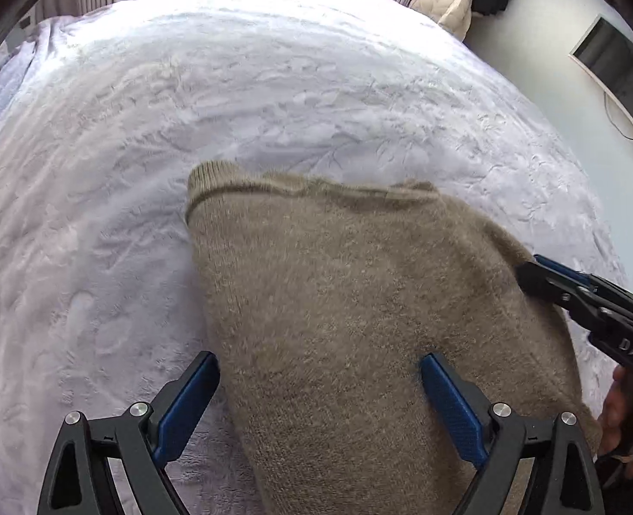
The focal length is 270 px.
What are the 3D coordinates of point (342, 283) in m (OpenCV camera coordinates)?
(0.011, 0.010, 0.107)

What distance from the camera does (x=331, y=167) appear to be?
0.620 ft

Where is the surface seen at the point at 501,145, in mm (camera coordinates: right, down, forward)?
(245, -157, 270)

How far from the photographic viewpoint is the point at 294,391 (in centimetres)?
8.1

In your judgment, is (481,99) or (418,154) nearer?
(418,154)

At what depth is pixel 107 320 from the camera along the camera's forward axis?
11.4cm

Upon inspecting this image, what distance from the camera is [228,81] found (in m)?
0.220

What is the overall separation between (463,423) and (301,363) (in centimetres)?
5.9

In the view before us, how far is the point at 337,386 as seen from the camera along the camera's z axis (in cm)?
8.5

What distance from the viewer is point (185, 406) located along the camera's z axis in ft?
0.234

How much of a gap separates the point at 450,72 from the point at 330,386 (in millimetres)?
492

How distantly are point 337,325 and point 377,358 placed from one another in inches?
0.79

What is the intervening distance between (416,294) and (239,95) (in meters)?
0.232

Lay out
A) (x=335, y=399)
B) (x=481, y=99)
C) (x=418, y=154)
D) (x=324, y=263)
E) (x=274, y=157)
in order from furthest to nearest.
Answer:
1. (x=481, y=99)
2. (x=418, y=154)
3. (x=274, y=157)
4. (x=324, y=263)
5. (x=335, y=399)

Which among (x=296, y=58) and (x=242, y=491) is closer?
(x=242, y=491)

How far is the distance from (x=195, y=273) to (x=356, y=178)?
128 mm

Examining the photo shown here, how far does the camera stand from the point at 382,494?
0.065 meters

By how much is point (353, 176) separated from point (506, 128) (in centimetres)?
32.3

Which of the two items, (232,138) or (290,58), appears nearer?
(232,138)

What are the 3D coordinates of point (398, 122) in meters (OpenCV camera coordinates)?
(0.080, -0.136, 0.232)

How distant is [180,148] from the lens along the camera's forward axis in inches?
6.89

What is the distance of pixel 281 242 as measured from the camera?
0.111 metres

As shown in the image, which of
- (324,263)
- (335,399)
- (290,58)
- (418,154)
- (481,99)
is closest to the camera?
(335,399)
